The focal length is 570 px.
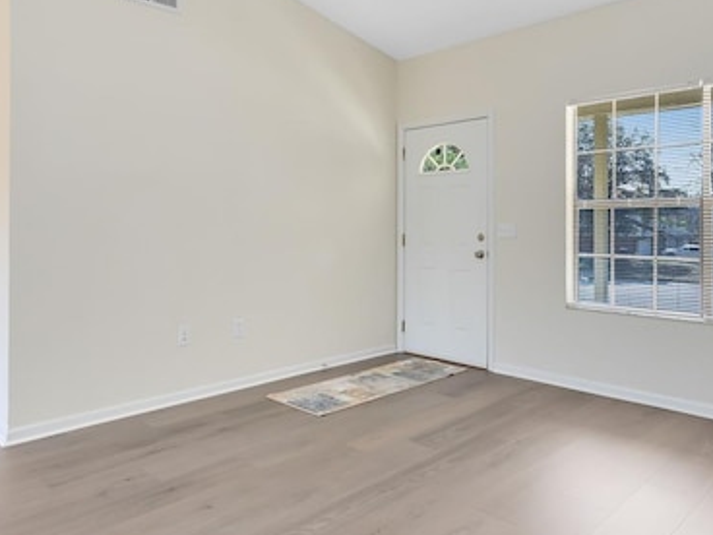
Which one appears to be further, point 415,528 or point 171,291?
point 171,291

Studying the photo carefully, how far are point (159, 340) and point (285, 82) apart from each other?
209 cm

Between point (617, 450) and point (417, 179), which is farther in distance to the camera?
point (417, 179)

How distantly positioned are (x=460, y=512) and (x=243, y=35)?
11.0ft

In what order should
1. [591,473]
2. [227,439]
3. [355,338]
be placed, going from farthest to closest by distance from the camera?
[355,338]
[227,439]
[591,473]

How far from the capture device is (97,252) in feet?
11.3

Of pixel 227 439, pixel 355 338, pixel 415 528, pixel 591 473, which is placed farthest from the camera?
pixel 355 338

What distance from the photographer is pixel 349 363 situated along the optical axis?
15.8 ft

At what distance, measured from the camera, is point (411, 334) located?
5205mm

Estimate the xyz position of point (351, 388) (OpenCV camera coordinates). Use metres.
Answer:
(-0.02, 0.86, 4.13)

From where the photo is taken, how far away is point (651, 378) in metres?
3.59

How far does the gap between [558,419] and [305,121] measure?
112 inches

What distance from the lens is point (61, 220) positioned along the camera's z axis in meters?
3.29

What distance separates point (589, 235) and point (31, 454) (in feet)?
11.8

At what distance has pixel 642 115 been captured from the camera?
11.8ft

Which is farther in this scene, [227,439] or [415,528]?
[227,439]

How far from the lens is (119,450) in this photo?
309cm

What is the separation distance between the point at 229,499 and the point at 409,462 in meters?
0.88

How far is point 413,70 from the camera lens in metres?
5.00

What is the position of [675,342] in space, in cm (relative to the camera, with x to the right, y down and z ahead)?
(202, 47, 348)

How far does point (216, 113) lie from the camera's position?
3.90m

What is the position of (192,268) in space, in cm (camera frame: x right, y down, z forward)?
(-108, 0, 386)

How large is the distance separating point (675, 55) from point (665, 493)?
2580mm
